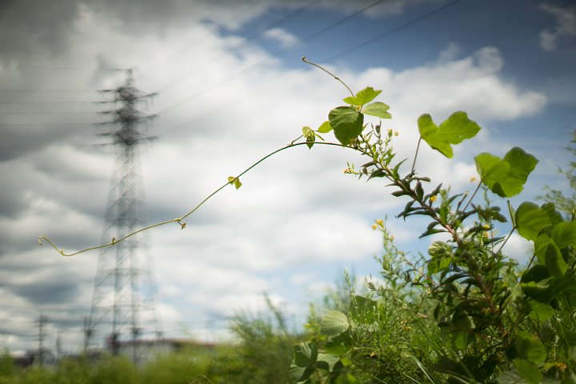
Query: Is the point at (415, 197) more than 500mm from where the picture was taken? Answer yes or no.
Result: yes
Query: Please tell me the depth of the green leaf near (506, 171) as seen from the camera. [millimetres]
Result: 912mm from the camera.
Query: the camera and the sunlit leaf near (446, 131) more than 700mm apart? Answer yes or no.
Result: yes
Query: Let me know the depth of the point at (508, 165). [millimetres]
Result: Close to 910mm.
